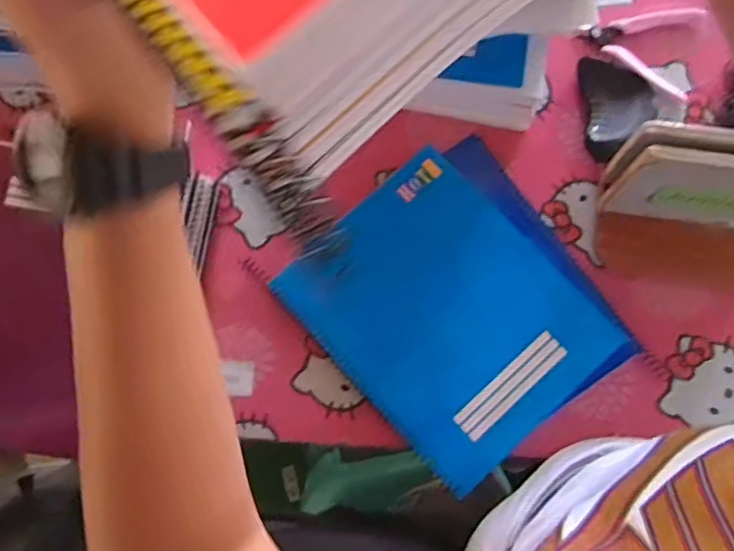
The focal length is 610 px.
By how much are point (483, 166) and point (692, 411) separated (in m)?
0.284

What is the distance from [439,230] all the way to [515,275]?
0.079 metres

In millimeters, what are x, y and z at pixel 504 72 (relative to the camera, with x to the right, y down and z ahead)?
(123, -182, 546)

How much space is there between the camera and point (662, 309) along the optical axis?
550 millimetres

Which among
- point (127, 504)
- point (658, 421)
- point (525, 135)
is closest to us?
point (127, 504)

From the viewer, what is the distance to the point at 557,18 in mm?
487

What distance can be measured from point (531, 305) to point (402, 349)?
0.395 feet

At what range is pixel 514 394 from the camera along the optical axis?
527mm

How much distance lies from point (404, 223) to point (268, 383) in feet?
0.624

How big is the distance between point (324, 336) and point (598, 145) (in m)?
0.306

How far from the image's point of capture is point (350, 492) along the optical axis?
29.69 inches

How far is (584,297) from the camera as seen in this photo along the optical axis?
20.95 inches

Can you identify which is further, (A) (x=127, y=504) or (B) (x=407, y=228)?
(B) (x=407, y=228)

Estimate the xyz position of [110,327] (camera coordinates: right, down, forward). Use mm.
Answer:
(-110, 22, 265)

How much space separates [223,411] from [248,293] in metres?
0.265

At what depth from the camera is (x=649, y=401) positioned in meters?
0.529

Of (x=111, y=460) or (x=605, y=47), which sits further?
(x=605, y=47)

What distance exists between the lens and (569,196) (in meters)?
0.572

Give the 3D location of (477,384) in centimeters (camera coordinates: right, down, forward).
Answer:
(9.7, 9.6, 53.7)

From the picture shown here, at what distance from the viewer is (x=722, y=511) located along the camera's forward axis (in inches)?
10.15

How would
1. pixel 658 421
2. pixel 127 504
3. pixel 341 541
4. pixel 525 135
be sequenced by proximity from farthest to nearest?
pixel 525 135 → pixel 658 421 → pixel 341 541 → pixel 127 504

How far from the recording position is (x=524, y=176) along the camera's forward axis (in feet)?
1.890

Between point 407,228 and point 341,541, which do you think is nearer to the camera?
point 341,541
